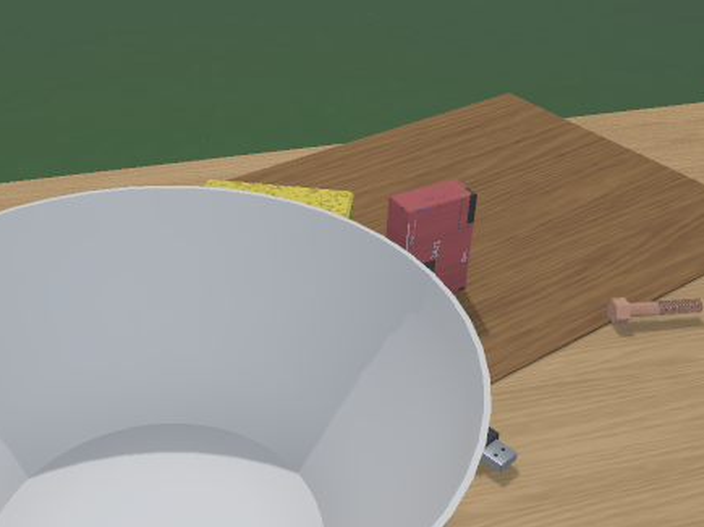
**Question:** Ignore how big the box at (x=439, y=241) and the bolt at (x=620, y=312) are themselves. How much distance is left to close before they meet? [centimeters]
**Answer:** 8 centimeters

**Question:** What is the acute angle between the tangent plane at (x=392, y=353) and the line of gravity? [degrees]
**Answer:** 27°

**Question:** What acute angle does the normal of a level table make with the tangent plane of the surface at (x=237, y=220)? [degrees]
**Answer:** 17°

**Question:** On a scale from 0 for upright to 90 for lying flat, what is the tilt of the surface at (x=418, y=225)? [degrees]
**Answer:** 0°

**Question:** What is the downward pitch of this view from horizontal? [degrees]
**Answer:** 34°

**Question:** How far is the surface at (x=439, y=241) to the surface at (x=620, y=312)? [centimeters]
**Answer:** 10 centimeters

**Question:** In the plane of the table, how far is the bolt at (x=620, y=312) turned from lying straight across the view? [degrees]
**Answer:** 10°

